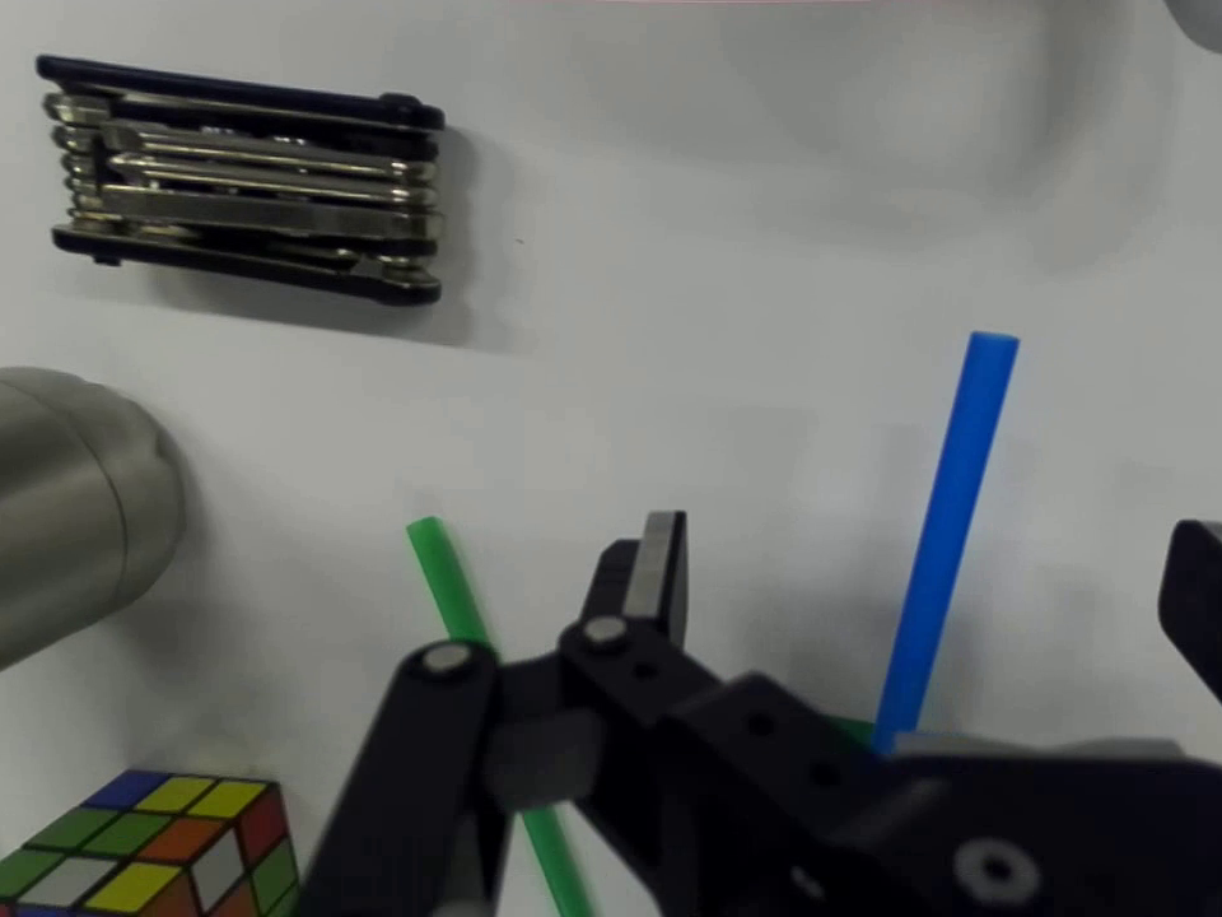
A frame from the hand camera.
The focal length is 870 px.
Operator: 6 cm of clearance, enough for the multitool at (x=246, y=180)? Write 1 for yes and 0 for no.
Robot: 1
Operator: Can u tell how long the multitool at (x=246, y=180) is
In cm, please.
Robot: 8.3 cm
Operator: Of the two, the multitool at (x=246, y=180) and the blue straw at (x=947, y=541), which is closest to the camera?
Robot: the blue straw
